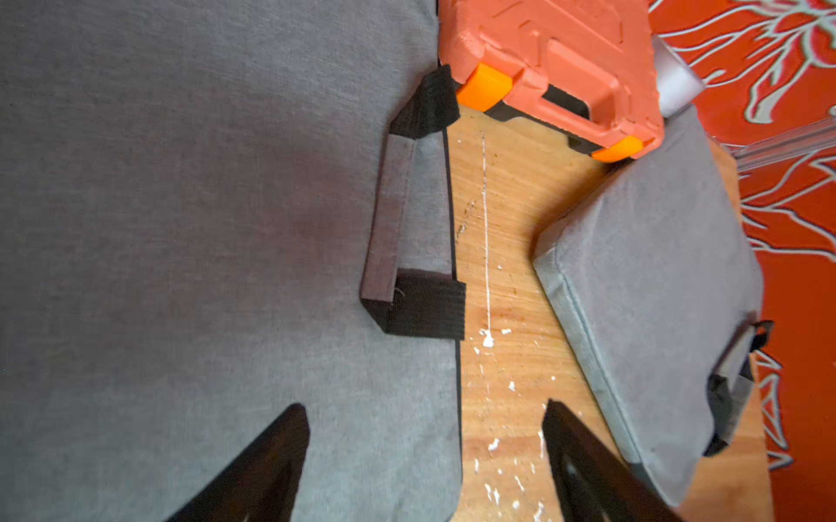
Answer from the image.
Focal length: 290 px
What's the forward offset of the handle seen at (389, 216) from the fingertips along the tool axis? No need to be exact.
About 11 cm.
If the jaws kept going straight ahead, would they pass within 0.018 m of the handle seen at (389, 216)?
No.
